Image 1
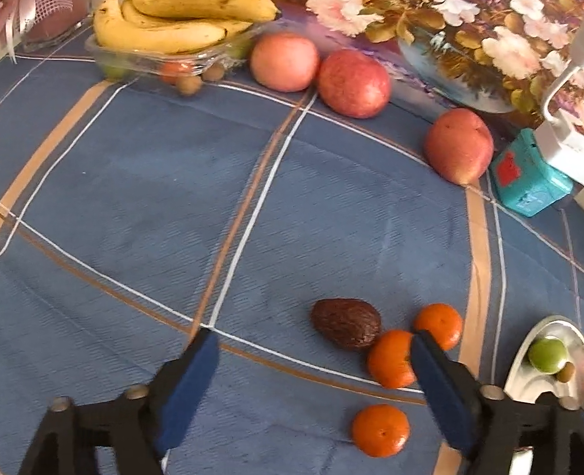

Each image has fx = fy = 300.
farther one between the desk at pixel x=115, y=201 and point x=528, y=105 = Point x=528, y=105
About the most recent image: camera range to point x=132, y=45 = 0.206 m
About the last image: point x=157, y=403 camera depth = 0.062 m
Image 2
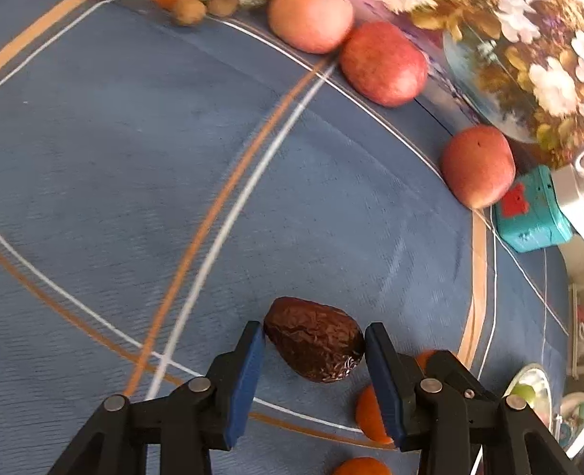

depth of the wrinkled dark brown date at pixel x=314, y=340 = 0.112 m
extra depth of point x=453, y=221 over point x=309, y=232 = 0.063 m
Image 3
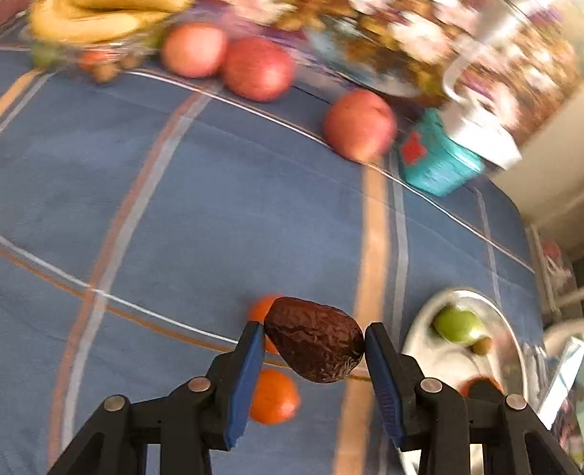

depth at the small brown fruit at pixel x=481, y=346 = 0.257 m
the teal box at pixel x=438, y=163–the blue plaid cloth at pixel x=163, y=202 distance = 0.286 m
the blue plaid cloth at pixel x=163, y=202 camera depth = 0.207 m
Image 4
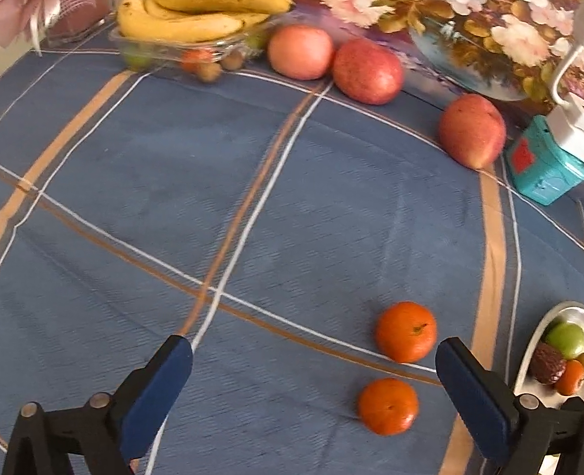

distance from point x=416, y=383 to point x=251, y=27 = 0.350 m
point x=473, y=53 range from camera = 0.240 m
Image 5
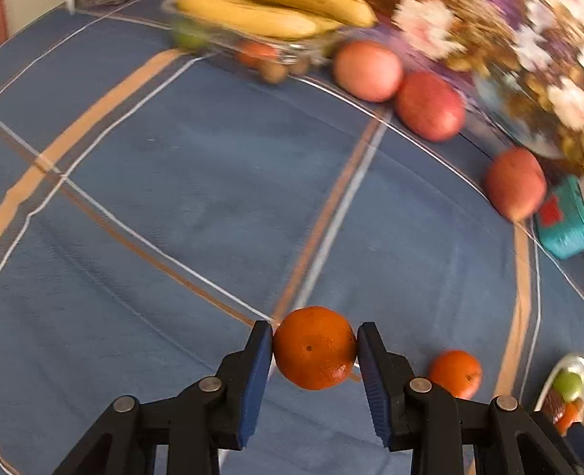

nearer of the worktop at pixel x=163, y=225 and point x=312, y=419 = Point x=312, y=419
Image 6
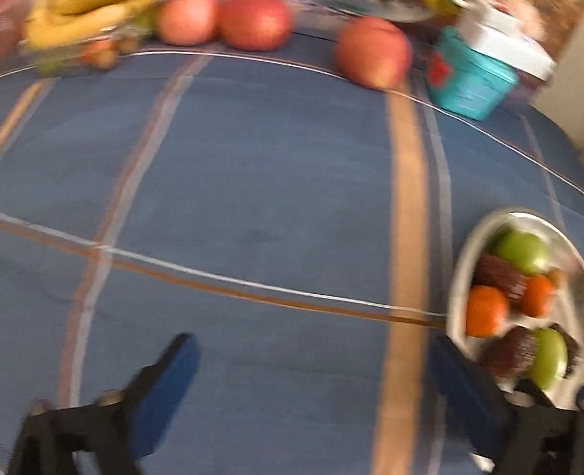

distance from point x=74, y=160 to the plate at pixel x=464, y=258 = 0.297 m
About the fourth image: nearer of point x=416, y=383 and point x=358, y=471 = Point x=358, y=471
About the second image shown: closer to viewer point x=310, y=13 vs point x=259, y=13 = Point x=310, y=13
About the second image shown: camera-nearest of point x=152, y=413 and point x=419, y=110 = Point x=152, y=413
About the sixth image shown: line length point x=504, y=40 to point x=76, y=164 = 0.397 m
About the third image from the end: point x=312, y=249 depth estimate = 0.200 m
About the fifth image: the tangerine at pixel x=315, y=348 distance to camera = 0.105 m
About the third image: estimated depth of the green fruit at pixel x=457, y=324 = 0.240 m
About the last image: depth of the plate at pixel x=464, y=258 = 0.162 m
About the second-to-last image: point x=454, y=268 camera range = 0.213 m
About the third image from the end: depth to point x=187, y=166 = 0.218 m
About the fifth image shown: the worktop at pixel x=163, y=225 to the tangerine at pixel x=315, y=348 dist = 0.124 m
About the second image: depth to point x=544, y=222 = 0.222 m
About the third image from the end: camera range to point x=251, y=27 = 0.247 m
